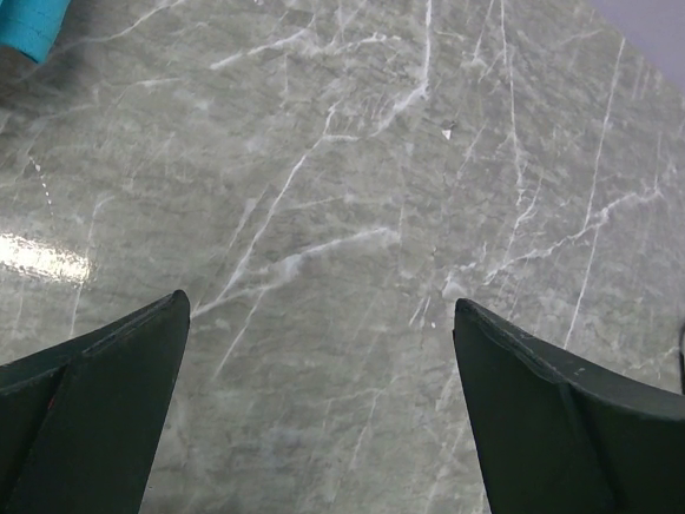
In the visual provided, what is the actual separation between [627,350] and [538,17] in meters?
0.364

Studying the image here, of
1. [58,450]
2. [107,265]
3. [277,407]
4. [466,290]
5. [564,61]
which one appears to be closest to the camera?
[58,450]

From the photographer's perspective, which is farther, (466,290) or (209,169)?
(466,290)

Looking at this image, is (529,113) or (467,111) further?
(529,113)

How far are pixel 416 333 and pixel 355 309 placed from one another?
0.178 feet

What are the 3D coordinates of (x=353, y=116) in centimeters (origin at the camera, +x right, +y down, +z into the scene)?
(0.8, -10.2, 33.2)

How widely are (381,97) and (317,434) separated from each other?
243mm

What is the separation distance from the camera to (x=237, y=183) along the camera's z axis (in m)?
0.276

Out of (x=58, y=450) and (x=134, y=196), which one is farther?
(x=134, y=196)

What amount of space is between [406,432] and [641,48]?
24.22 inches

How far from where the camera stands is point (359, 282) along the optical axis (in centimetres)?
31.1

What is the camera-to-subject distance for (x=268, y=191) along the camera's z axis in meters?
0.286

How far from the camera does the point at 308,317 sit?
287 millimetres

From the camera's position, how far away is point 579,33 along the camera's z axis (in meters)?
0.533

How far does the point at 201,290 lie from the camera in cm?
25.4

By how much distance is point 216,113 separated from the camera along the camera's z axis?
0.276 metres

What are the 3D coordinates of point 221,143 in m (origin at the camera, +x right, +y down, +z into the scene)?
(-0.073, -0.068, 0.275)

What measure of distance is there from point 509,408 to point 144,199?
0.214 metres

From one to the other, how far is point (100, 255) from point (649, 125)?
2.146ft

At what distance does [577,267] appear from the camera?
0.451 m

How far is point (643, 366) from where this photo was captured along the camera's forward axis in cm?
48.6

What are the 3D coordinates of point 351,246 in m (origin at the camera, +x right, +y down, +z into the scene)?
(0.006, -0.007, 0.313)

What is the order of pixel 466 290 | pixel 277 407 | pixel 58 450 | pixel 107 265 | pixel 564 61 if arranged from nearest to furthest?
pixel 58 450 → pixel 107 265 → pixel 277 407 → pixel 466 290 → pixel 564 61
